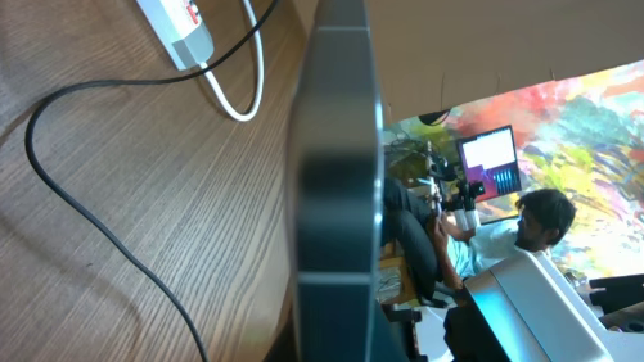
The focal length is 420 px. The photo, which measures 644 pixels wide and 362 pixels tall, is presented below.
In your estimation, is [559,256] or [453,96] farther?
[559,256]

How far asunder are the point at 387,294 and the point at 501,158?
3.845 feet

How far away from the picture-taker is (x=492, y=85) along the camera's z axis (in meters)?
0.816

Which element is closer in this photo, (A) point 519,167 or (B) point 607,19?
(B) point 607,19

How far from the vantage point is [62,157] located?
0.299 meters

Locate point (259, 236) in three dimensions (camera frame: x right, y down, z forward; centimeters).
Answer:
(-7.7, 6.9, 52.2)

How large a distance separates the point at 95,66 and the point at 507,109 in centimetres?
241.9

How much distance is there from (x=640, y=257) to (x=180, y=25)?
10.567ft

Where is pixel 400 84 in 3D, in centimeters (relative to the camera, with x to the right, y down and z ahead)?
(16.3, -20.1, 85.3)

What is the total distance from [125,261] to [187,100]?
18.2 cm

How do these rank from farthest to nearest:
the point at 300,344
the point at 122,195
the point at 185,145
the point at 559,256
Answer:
the point at 559,256, the point at 185,145, the point at 122,195, the point at 300,344

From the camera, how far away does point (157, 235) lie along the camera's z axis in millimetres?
368

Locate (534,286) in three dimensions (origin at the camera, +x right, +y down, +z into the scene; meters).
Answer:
(0.066, 0.033, 0.128)

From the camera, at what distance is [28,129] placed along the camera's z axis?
279mm

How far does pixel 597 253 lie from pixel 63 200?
10.418 feet

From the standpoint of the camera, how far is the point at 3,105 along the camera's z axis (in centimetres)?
26.8

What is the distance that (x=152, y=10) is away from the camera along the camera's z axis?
400 millimetres

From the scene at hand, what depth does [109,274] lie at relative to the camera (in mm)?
317

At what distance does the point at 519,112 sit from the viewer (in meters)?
2.367

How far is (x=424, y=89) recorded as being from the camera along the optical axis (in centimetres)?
85.0

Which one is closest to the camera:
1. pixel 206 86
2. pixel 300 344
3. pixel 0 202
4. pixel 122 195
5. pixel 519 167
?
pixel 300 344

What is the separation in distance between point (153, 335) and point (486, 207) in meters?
2.543

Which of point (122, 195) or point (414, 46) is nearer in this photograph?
point (122, 195)
